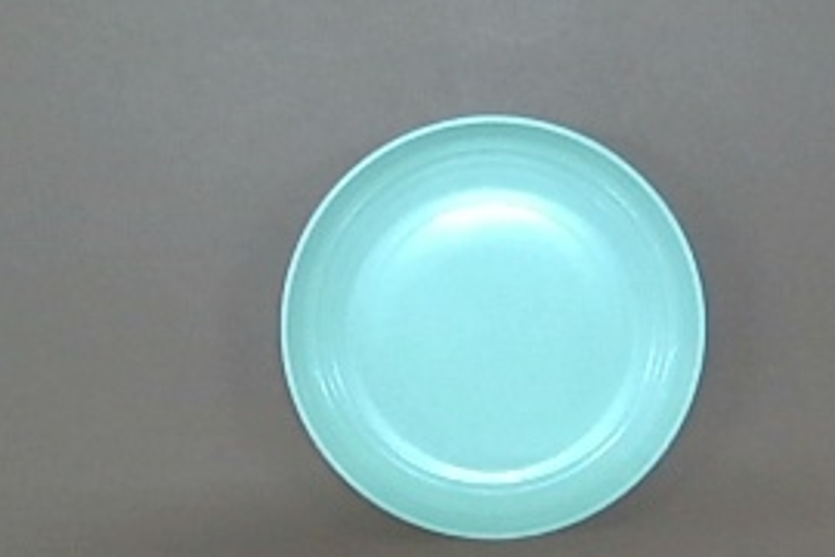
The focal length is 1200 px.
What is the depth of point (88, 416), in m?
0.590
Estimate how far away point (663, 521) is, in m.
0.602
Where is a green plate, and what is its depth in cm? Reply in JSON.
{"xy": [496, 301], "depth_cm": 57.9}
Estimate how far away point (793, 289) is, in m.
0.585
